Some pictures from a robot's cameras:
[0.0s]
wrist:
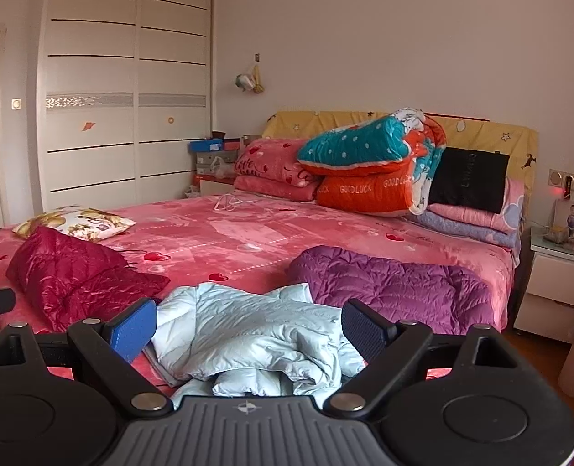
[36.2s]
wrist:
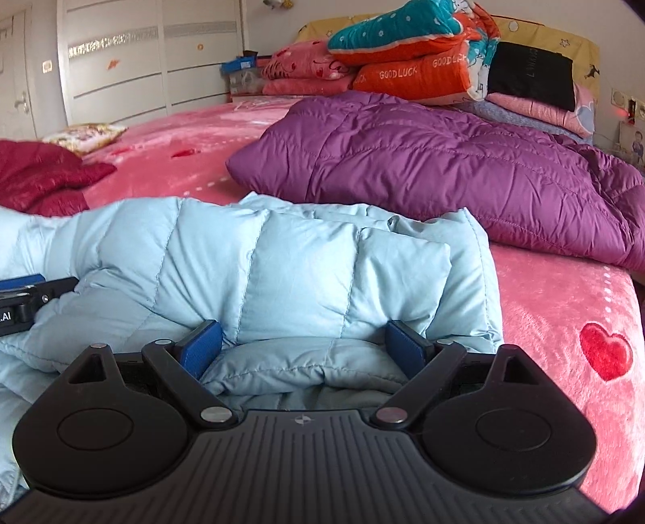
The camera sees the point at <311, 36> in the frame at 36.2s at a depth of 1.7 m.
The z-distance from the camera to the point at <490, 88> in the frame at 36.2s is 0.9 m.
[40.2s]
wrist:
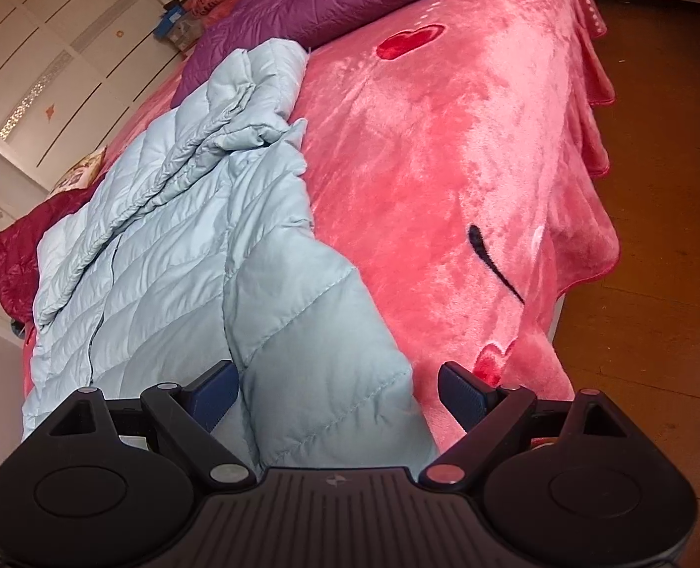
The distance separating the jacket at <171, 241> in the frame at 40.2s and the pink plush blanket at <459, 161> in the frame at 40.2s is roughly 0.2 m.
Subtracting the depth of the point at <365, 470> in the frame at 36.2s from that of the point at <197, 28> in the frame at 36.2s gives 1.8 m.
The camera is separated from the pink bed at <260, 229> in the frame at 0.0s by 1.4 m.
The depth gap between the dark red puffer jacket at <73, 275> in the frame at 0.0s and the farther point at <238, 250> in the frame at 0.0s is 0.5 m.
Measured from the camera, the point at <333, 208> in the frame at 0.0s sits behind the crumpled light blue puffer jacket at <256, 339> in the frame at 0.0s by 1.3 m.
